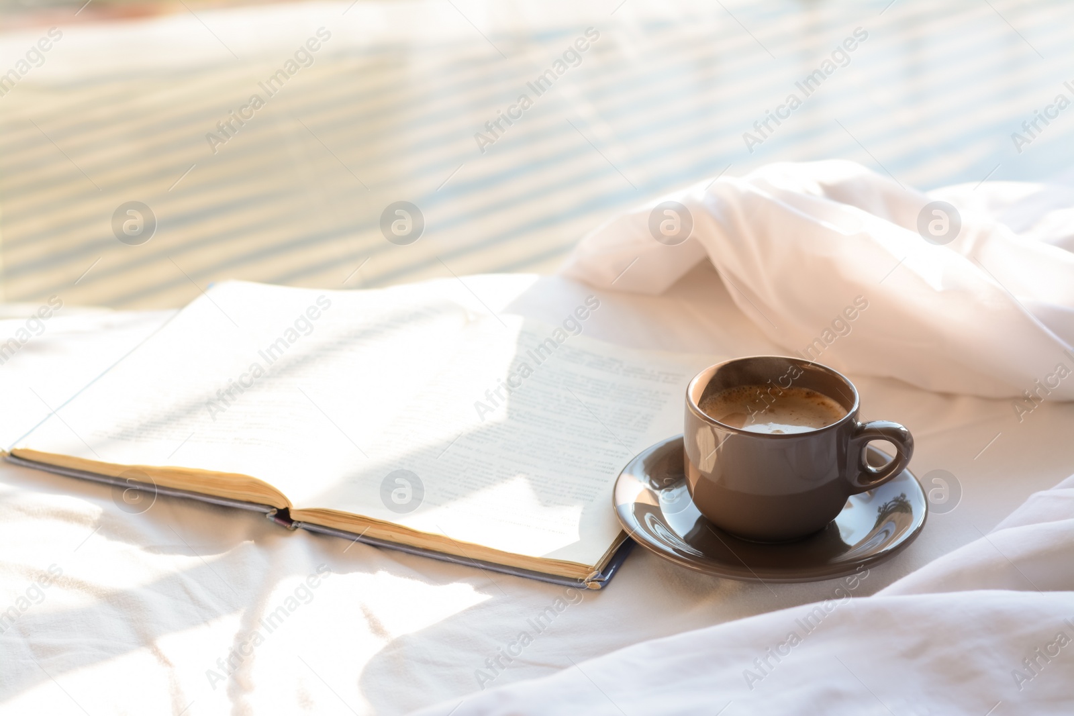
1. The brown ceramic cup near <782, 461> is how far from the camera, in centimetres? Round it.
55 cm
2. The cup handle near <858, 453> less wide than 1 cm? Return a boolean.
false
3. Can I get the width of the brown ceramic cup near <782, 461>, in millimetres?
88 mm
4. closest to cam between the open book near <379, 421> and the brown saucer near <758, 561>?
the brown saucer
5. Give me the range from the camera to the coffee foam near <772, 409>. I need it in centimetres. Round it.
59 cm
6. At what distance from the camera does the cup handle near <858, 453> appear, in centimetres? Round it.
57 cm
